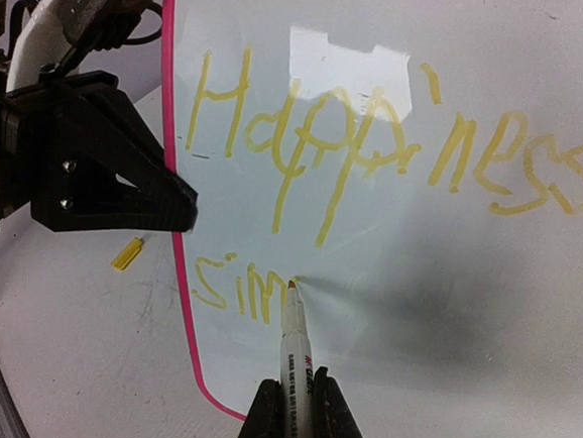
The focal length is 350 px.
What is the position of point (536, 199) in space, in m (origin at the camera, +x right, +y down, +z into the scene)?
(0.085, -0.007, 0.100)

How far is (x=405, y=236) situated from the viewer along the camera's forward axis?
125 mm

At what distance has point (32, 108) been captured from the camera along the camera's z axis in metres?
0.11

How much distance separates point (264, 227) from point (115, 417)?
0.785ft

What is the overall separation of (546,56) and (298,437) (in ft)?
0.45

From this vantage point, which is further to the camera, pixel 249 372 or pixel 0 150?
pixel 249 372

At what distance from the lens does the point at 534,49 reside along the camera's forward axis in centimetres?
8.6

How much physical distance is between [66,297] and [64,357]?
7.2 cm

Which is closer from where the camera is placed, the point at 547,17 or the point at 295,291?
the point at 547,17

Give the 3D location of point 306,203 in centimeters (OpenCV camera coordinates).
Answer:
(0.6, -0.6, 13.6)

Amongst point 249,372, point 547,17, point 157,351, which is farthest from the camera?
point 157,351

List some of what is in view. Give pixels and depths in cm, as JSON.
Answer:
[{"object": "white marker", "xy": [295, 344], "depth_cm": 10.6}]

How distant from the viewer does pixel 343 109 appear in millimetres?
117

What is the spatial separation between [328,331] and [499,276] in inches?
3.13

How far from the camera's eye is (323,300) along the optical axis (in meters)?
0.15

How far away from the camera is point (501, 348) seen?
0.402 feet

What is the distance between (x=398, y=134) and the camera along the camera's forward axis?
0.370ft

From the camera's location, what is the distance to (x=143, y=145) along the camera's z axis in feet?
0.49
